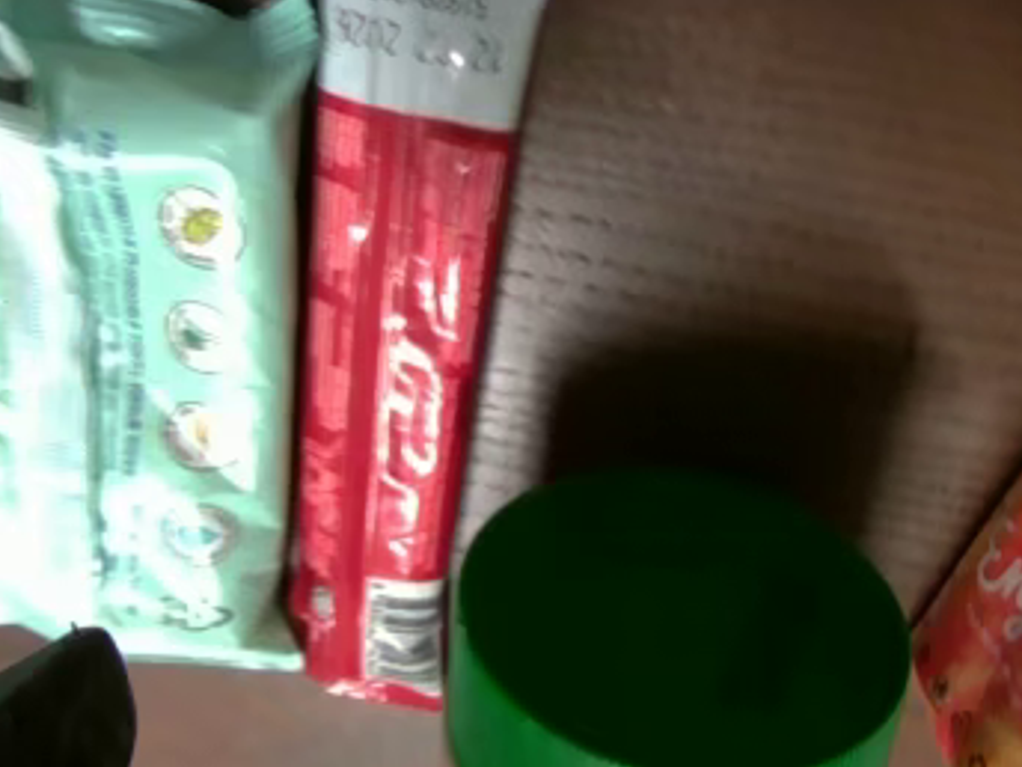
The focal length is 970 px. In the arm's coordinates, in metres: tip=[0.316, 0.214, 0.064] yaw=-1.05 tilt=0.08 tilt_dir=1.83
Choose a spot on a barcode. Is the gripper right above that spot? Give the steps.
Barcode: pixel (402, 602)
Where the gripper would land: (629, 379)
Offset right in the image: about -0.040 m
Offset up in the image: about -0.042 m
Image right, in the arm's axes = (cos(yaw), sin(yaw)) = (cos(-1.05), sin(-1.05)) = (0.498, -0.867)
Image up, in the arm's axes = (-sin(yaw), cos(yaw)) = (0.867, 0.498)
Move = offset right * image right + offset up * image up = -0.040 * (0.498, -0.867) + (-0.042) * (0.867, 0.498) = (-0.056, 0.014) m
Target = tip + move = (0.316, 0.214) + (-0.056, 0.014) = (0.260, 0.228) m
Length of the move = sqrt((-0.056)^2 + 0.014^2) = 0.058 m
Lined up (within 0.02 m)? 0.058 >= 0.02, so no
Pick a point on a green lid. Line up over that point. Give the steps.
Green lid: pixel (678, 625)
Where the gripper would land: (629, 379)
Offset right in the image: about 0.009 m
Offset up in the image: about -0.019 m
Image right, in the arm's axes = (cos(yaw), sin(yaw)) = (cos(-1.05), sin(-1.05)) = (0.498, -0.867)
Image up, in the arm's axes = (-sin(yaw), cos(yaw)) = (0.867, 0.498)
Move = offset right * image right + offset up * image up = 0.009 * (0.498, -0.867) + (-0.019) * (0.867, 0.498) = (-0.012, -0.017) m
Target = tip + move = (0.316, 0.214) + (-0.012, -0.017) = (0.304, 0.197) m
Length of the move = sqrt((-0.012)^2 + (-0.017)^2) = 0.021 m
Lined up already (within 0.02 m)? 0.021 >= 0.02, so no
